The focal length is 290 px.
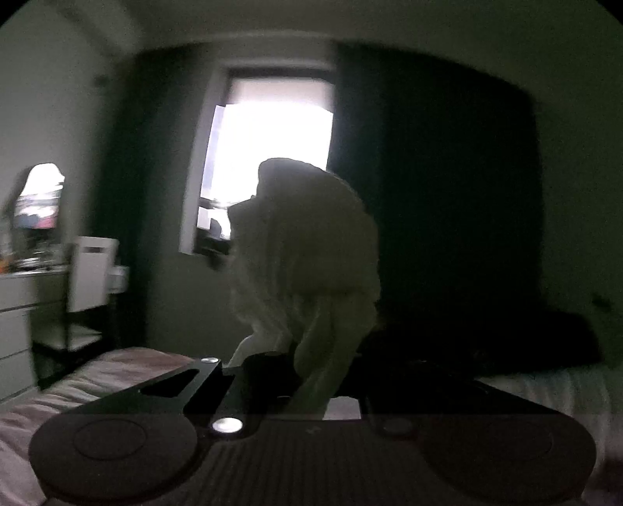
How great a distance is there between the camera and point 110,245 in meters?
1.272

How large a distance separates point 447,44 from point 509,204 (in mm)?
1205

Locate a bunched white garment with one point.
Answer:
[308, 268]

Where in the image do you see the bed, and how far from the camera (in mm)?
(117,373), 489 mm

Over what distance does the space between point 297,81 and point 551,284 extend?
217.7 cm

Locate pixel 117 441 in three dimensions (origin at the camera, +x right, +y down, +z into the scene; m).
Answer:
(-0.044, 0.038, 0.044)

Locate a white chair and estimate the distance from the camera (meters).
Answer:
[91, 268], 1.133 meters

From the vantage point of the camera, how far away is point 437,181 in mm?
1475

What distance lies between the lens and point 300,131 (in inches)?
71.00

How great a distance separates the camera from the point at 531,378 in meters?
0.621

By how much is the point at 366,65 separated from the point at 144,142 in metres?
1.617

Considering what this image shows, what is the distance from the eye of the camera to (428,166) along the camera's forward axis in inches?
58.16

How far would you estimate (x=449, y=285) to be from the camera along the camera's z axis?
4.844 feet

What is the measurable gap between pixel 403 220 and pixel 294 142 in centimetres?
91.7

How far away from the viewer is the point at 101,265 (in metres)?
1.217

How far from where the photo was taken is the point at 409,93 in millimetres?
1463

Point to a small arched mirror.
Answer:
(39,194)

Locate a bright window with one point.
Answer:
(272,133)

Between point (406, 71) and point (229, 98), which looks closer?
point (406, 71)

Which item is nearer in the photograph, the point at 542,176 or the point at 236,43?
the point at 542,176

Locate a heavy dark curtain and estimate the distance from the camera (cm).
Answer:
(435,194), 147.9 cm

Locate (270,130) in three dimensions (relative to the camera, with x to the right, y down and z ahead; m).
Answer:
(-0.322, -0.987, 1.828)
